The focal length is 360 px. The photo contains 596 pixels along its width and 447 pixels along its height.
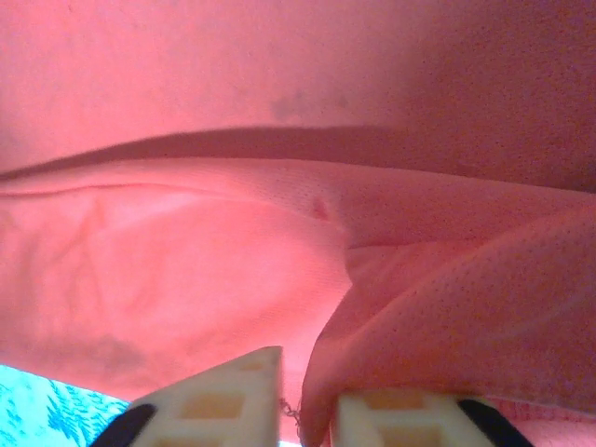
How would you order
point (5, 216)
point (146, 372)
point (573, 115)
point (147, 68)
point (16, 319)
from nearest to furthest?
point (573, 115) → point (147, 68) → point (146, 372) → point (5, 216) → point (16, 319)

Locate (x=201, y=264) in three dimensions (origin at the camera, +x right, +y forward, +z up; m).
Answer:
(-0.042, 0.155, -0.018)

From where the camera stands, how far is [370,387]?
2.75 inches

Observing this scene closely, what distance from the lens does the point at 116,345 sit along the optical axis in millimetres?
200

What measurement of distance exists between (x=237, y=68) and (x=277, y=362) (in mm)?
96

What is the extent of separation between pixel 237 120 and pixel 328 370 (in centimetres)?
9.2

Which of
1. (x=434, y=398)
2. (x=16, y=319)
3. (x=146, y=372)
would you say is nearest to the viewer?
(x=434, y=398)

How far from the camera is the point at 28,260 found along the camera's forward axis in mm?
223

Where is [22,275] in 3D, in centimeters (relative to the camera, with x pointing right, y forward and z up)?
(-17.9, 23.1, -3.3)

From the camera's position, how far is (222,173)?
11.8cm

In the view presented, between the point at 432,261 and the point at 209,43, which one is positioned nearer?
the point at 432,261

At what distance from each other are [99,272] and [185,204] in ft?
0.267

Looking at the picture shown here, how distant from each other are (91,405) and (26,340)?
0.070m

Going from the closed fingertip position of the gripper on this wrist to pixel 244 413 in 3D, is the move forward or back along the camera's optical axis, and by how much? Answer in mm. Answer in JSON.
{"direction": "back", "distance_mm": 32}

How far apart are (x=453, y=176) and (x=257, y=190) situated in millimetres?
56

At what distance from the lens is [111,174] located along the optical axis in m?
0.153

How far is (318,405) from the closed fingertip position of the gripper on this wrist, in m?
0.025

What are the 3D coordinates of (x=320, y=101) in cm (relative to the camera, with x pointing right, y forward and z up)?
(0.6, 11.4, 3.8)

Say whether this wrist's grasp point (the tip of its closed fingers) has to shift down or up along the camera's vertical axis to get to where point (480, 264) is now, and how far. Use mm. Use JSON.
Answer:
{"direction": "up", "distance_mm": 28}

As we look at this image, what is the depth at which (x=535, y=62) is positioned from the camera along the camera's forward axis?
0.087 meters

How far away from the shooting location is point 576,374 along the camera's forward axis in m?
0.070

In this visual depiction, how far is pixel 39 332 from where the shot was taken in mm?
239

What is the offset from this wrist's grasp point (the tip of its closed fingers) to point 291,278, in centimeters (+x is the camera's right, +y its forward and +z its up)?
(-0.5, 4.2, 1.5)

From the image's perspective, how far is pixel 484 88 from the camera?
0.305 feet

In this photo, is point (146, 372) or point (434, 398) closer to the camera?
point (434, 398)

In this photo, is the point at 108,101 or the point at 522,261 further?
the point at 108,101
